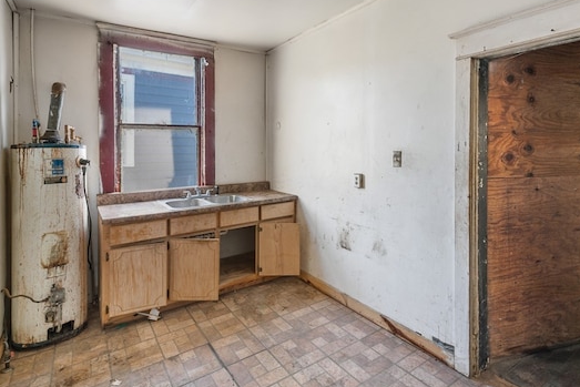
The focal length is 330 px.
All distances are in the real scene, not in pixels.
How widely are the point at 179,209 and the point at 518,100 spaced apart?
255 cm

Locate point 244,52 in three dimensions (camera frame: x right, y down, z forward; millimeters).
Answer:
(-508, -1572, 3787)

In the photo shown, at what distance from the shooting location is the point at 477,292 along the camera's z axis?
197 cm

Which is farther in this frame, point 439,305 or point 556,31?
point 439,305

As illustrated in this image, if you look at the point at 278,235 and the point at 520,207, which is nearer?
the point at 520,207

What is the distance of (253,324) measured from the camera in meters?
2.62

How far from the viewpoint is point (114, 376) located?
79.2 inches

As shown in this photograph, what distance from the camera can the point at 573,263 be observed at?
88.5 inches

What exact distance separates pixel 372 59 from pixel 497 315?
197cm

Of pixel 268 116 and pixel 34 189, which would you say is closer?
pixel 34 189

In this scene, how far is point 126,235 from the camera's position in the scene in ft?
8.38

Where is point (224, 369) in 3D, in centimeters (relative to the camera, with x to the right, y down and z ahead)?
(-41, 111, 207)

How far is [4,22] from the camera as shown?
95.3 inches

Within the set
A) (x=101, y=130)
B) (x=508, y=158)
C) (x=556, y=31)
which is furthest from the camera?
(x=101, y=130)

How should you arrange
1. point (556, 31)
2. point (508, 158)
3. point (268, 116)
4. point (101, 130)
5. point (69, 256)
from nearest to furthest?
point (556, 31), point (508, 158), point (69, 256), point (101, 130), point (268, 116)

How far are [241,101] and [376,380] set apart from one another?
303cm

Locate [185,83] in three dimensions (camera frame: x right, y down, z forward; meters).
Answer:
(-1.08, -1.13, 3.50)

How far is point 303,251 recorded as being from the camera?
136 inches

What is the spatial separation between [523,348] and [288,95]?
294 centimetres

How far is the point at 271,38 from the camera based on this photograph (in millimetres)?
3419

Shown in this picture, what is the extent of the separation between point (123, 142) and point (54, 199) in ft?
3.34

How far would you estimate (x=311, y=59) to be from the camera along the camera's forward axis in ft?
10.5

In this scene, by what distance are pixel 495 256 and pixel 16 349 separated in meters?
3.21
